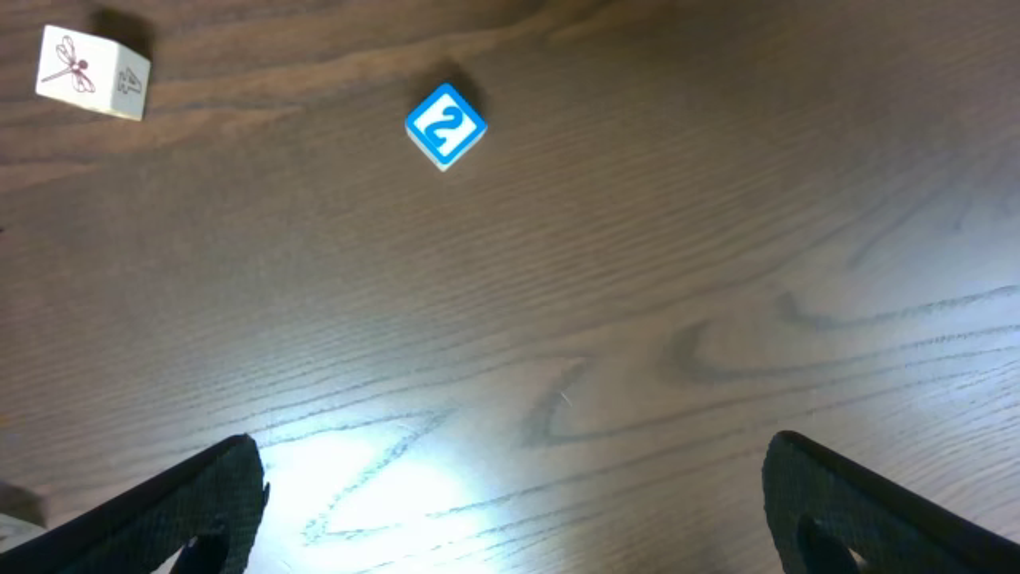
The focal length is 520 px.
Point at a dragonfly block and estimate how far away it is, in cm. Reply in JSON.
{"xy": [93, 72], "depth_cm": 23.0}
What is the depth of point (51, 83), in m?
0.228
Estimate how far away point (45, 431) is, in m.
0.270
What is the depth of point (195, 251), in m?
0.271
